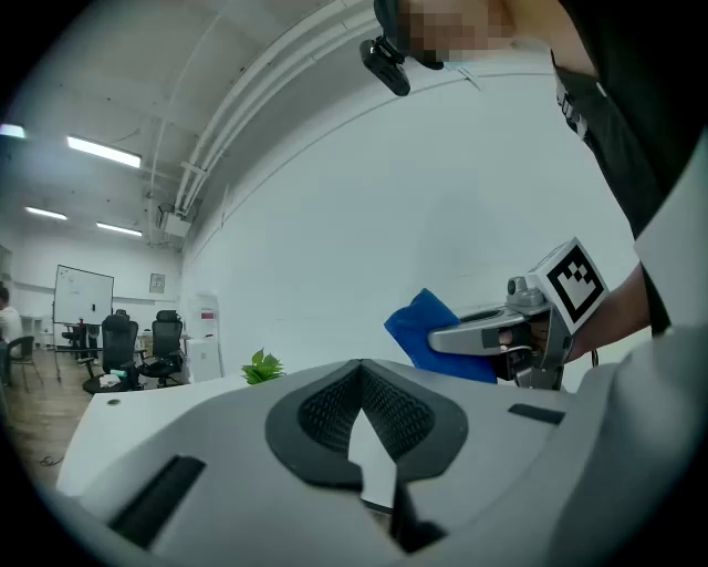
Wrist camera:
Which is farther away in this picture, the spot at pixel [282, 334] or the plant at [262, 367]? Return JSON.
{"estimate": "spot at pixel [282, 334]"}

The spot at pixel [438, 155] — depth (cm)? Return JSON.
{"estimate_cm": 50.6}

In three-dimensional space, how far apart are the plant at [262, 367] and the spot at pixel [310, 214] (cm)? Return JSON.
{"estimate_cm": 71.2}

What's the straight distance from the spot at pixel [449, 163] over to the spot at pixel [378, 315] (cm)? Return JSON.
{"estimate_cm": 60.7}

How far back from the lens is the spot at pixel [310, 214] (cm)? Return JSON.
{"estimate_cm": 79.4}

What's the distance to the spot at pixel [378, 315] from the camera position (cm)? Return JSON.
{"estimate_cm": 55.4}

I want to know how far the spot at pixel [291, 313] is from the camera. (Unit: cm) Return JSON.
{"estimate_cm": 77.7}

